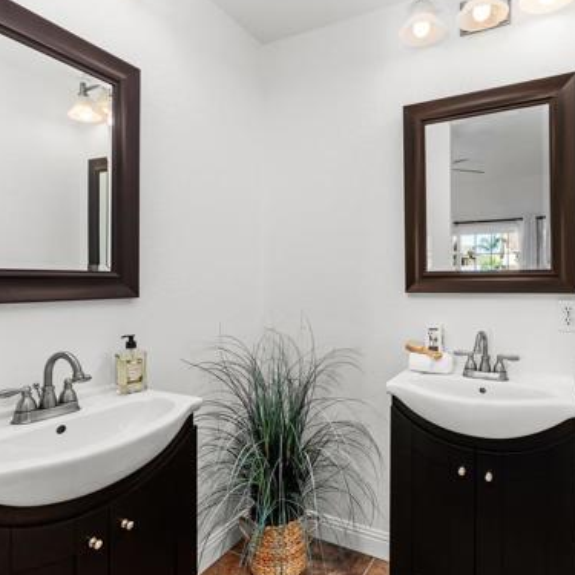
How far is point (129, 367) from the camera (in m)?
1.212
